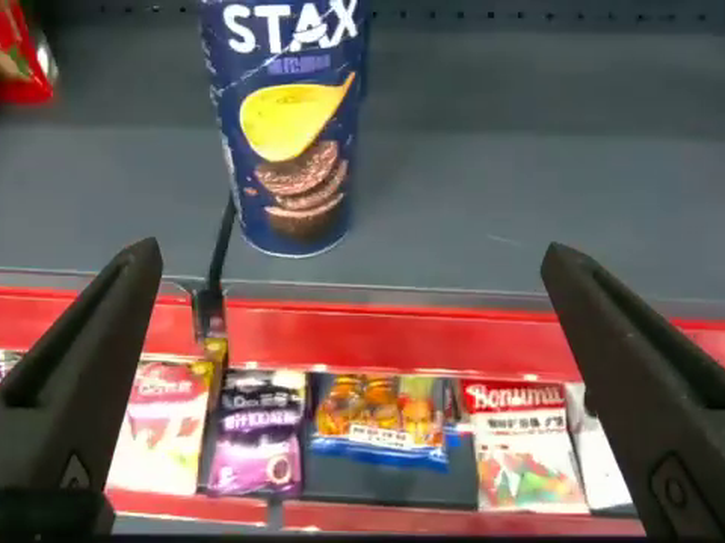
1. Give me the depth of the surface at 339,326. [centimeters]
24.7 centimeters.
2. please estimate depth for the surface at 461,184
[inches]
Around 11.9 inches.
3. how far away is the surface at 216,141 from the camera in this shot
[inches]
Around 12.6 inches.
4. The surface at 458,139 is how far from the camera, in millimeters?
Looks like 333 millimeters.
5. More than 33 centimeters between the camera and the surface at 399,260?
nope
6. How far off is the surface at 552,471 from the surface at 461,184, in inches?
Just about 16.8 inches.
